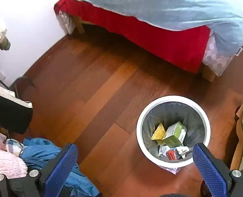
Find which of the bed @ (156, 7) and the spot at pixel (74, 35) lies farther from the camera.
That would be the spot at pixel (74, 35).
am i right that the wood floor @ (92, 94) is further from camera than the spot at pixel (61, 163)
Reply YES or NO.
YES.
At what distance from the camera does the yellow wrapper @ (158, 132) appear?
The yellow wrapper @ (158, 132) sits about 59.5cm away.
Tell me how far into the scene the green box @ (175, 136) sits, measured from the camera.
Roughly 50.1cm from the viewpoint.
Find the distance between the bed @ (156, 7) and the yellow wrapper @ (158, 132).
approx 59.5cm
